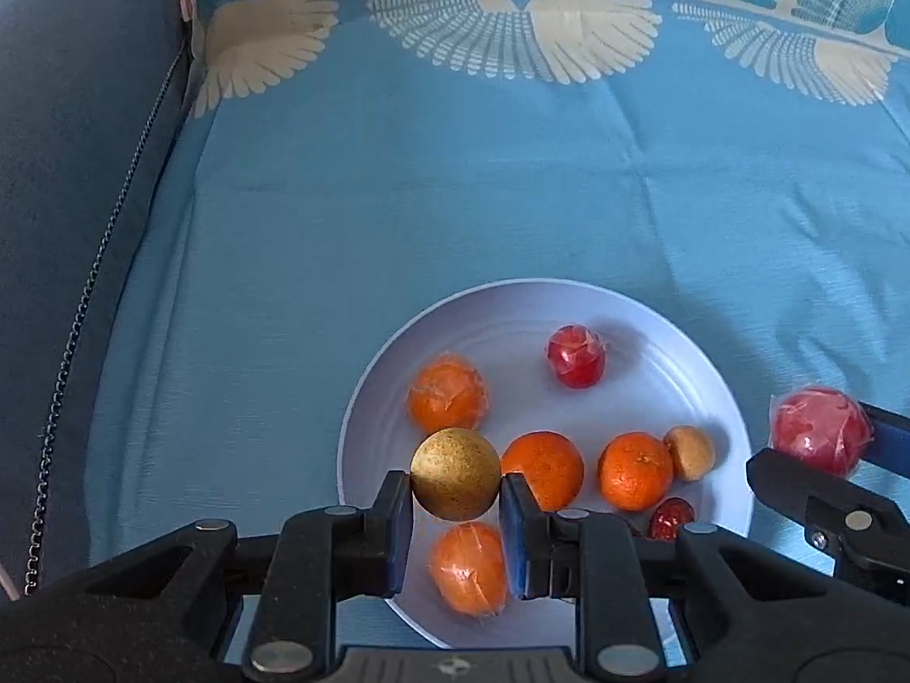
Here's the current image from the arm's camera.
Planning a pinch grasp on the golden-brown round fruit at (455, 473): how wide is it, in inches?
Roughly 0.8 in.
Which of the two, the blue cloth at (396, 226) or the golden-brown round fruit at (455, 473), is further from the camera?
The blue cloth.
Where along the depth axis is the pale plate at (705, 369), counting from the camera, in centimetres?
Roughly 28.3 cm.
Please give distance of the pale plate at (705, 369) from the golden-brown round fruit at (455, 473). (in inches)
Roughly 7.7 in.
